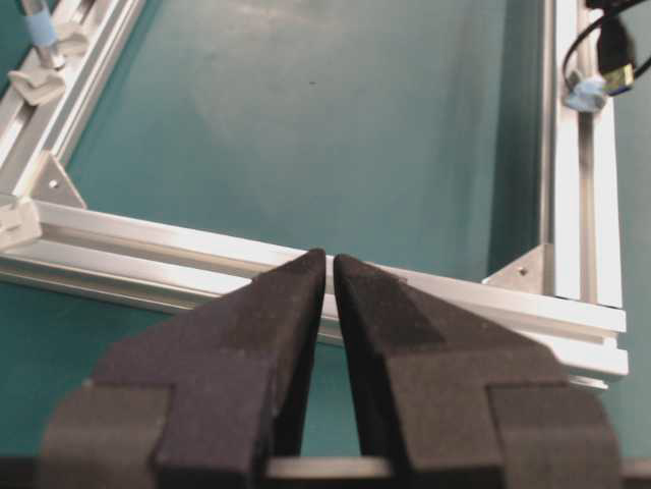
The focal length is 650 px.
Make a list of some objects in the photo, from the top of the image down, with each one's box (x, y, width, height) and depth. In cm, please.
- silver aluminum frame: [0, 0, 629, 388]; 27.3 cm
- black cable connector: [597, 17, 39, 79]; 29.0 cm
- white plastic clip: [8, 22, 82, 84]; 30.8 cm

